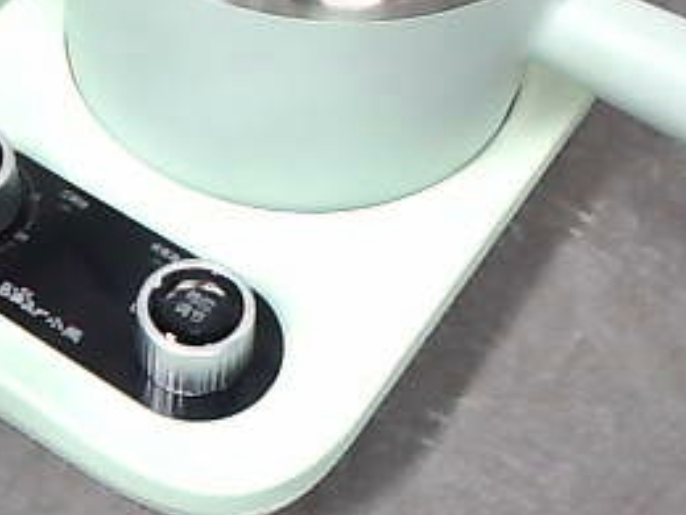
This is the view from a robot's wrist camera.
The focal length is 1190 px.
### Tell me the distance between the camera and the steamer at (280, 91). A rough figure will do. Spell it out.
Thirteen inches.

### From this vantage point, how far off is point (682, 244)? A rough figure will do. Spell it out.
Eighteen inches.

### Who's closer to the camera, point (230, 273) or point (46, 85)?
Point (230, 273).

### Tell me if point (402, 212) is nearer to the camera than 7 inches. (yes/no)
No.

